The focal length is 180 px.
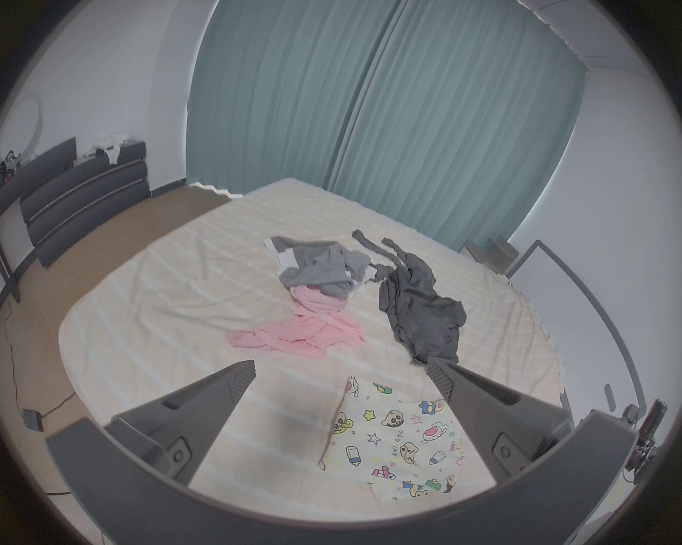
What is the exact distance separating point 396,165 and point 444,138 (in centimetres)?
42.8

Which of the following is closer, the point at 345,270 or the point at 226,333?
the point at 226,333

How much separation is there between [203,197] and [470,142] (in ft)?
7.792

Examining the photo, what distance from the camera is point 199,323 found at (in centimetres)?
33.3

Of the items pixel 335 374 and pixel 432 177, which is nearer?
pixel 335 374

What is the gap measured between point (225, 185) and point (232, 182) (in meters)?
0.107

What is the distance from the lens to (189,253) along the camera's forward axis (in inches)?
18.03

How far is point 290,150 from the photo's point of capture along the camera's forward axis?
1.297 meters

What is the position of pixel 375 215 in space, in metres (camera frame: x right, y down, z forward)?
(0.233, -0.372, 1.170)

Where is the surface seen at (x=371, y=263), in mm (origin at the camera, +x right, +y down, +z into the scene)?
(117, -32, 691)

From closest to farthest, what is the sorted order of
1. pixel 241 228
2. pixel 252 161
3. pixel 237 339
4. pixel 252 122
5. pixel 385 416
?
1. pixel 385 416
2. pixel 237 339
3. pixel 241 228
4. pixel 252 122
5. pixel 252 161

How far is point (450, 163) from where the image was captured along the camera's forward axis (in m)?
1.148

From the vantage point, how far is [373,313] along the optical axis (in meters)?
0.539

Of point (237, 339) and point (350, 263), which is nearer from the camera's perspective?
point (237, 339)

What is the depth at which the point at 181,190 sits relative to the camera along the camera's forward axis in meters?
1.436

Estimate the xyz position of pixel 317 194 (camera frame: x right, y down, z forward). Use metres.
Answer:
(-0.149, -0.490, 1.108)

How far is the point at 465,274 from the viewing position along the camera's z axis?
1.002 meters

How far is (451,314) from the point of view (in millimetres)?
505

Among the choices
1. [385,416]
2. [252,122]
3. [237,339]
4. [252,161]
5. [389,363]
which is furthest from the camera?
[252,161]

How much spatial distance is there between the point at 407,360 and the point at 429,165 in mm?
1391

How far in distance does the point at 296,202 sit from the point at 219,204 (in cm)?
108.4

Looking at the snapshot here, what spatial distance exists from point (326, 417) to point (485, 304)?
96.6 cm

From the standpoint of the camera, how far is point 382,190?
1.394m
